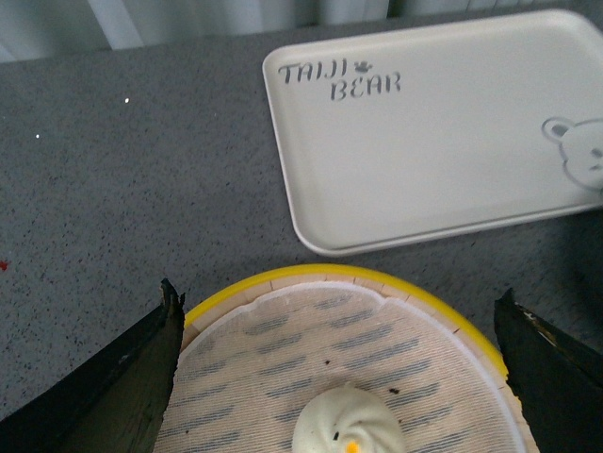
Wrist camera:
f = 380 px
What translation, sideways and vertical only, points the jaws at the small round white steamed bun? I need it in centimeters. Digits only. Positive means left and up. (-1.4, -10.6)
Compared with the jaws, is the cream-white rectangular plastic tray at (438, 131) on the left or the right? right
What's the along-axis gap between the gripper tips and the small round white steamed bun? I need it in centimeters. Digits only. 3.9
